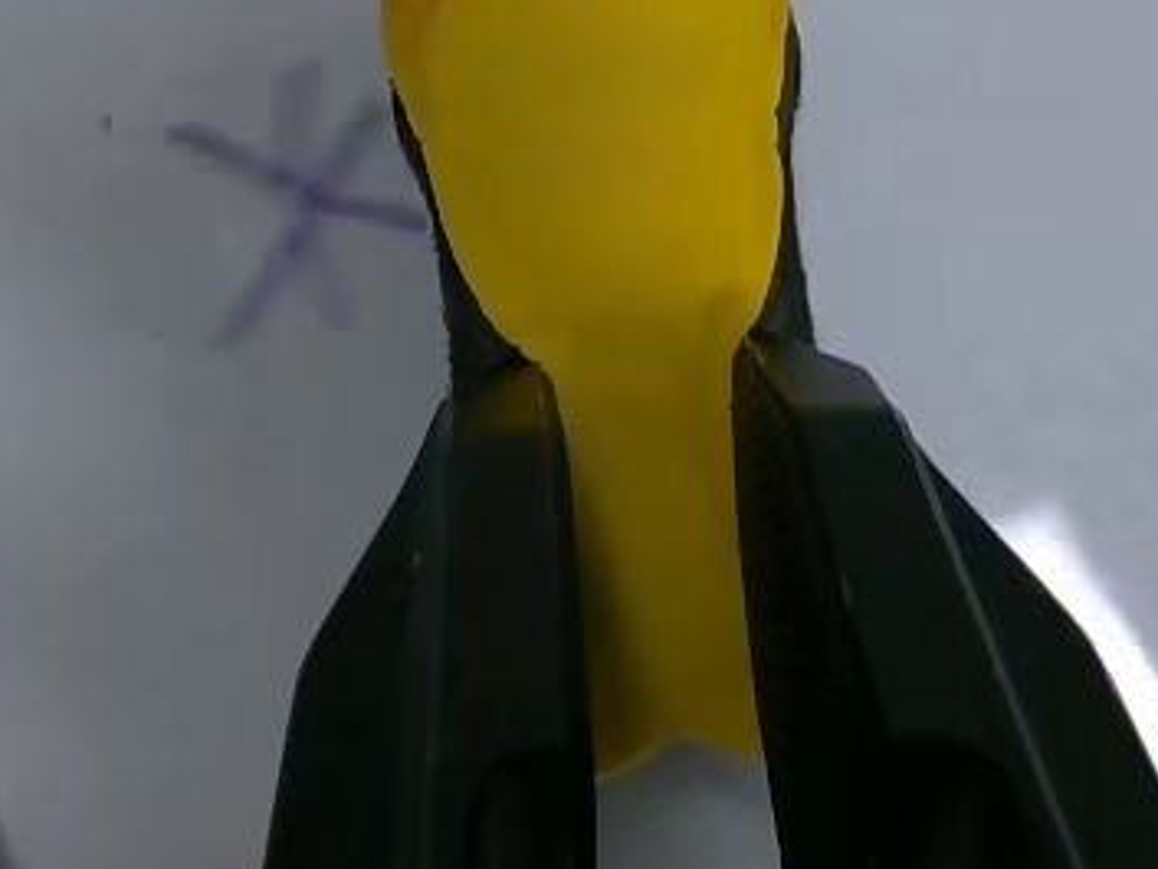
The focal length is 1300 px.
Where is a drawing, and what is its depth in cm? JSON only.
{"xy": [303, 172], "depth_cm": 15.8}
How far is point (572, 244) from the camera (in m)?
0.10
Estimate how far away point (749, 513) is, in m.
0.09
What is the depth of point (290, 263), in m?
0.16
